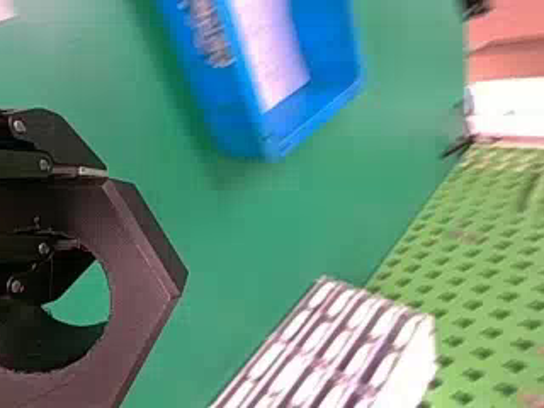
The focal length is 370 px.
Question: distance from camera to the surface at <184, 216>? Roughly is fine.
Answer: 49 cm

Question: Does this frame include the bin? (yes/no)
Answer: Yes

